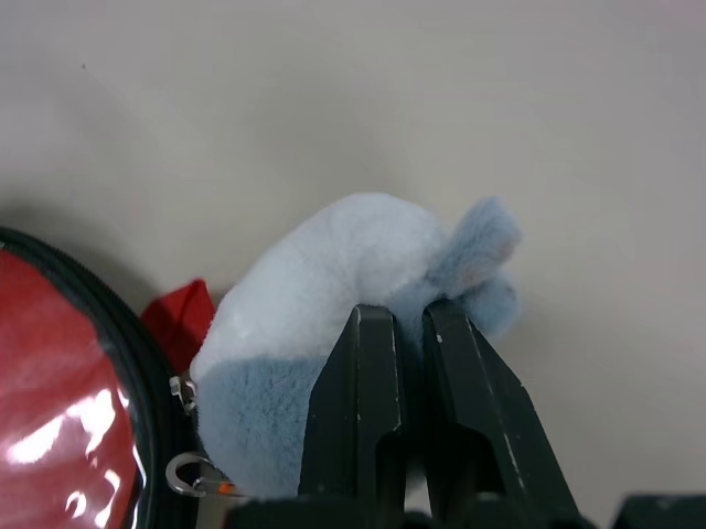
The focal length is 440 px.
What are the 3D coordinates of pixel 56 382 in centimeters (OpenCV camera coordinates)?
(-9.6, 3.9, 14.2)

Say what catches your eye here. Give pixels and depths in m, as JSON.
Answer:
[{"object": "plush charm", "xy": [330, 299], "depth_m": 0.099}]

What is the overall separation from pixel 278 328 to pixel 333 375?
0.106ft

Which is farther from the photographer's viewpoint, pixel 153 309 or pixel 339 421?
pixel 153 309

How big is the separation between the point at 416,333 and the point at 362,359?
0.071 feet

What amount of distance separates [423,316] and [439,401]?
2.2 cm

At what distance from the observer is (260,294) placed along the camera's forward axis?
0.345 feet

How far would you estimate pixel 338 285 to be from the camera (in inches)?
3.93

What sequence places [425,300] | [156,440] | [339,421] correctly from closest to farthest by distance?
[339,421] → [425,300] → [156,440]

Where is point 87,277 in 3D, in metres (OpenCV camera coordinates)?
(-0.092, 0.004, 0.153)

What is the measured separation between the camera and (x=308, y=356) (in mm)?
95

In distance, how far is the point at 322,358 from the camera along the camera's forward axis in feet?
0.31

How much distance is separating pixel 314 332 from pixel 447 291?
30 mm

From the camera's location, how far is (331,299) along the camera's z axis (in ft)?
0.32

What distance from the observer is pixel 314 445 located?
2.38 inches

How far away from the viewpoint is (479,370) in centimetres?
6.8

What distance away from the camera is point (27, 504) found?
131 millimetres

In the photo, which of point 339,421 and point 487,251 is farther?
point 487,251
